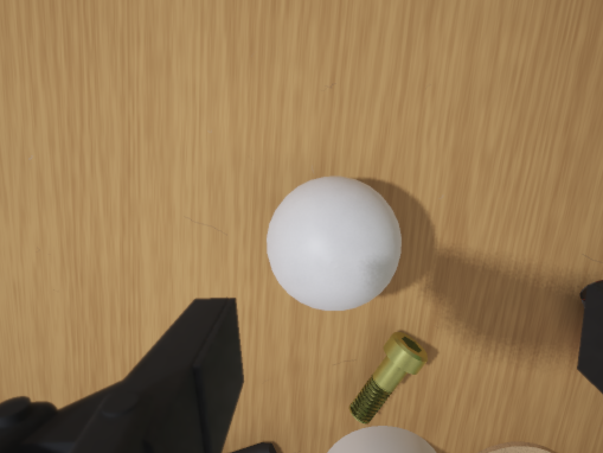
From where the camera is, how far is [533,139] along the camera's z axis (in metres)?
0.22

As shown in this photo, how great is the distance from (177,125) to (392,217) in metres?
0.13

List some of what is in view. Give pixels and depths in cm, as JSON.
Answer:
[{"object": "ball", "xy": [334, 243], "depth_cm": 17.6}, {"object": "bolt", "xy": [389, 375], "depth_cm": 23.9}]

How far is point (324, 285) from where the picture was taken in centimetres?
18.1

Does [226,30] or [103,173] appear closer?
[226,30]

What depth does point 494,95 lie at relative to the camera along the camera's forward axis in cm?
21.8

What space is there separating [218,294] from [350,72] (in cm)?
14.9

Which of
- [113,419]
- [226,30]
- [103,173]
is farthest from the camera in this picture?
[103,173]

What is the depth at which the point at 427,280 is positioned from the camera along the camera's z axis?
0.801 feet

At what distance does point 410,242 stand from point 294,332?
9.0 cm

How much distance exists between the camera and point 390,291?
0.25 metres

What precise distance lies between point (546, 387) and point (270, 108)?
0.786 feet

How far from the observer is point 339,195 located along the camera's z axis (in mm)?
184

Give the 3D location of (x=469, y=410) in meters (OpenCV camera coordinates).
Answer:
(0.108, 0.119, 0.262)

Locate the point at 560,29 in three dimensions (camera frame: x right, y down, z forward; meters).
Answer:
(0.133, -0.102, 0.208)

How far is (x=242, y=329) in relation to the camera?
26.1cm

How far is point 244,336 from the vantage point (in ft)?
0.86

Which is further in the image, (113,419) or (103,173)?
(103,173)
